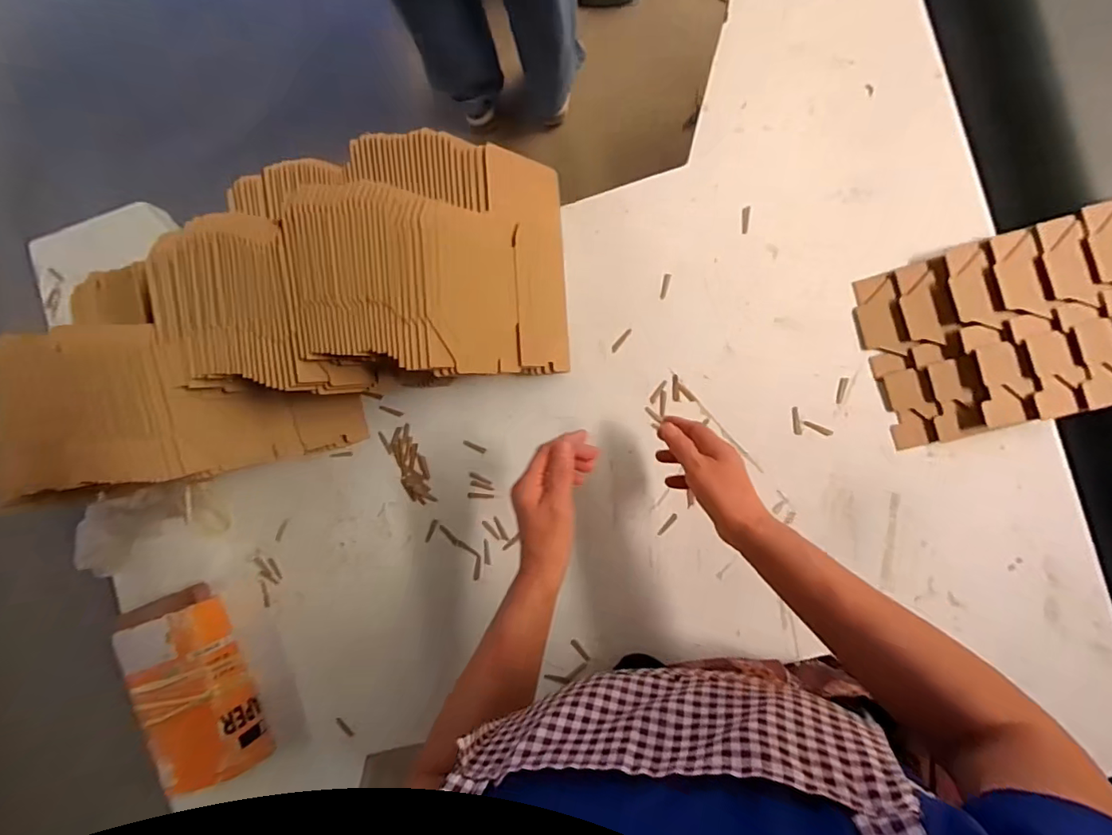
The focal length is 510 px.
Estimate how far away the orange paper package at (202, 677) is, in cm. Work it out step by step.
Edge pixels: (158, 600), (226, 780)
Real span ~ 24.7 cm
Span in the image = sqrt((226 - 158)**2 + (780 - 600)**2) = 192 px
Distance from the camera = focal length * real span / span in the image = 510 * 24.7 / 192 = 65.6 cm
